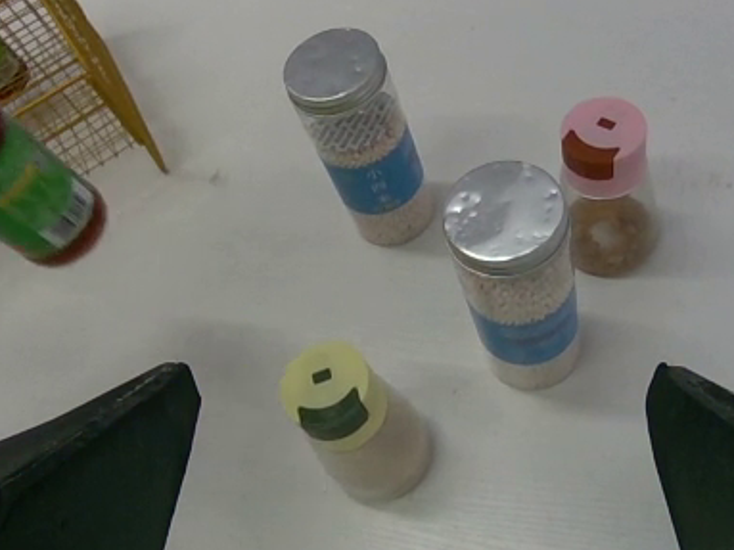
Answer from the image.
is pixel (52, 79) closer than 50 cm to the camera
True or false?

False

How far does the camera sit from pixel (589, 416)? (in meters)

0.428 m

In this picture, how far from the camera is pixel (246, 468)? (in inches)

18.7 in

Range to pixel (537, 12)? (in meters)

0.606 m

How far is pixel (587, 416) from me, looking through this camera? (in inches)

16.9 in

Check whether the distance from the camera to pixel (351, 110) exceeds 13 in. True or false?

True

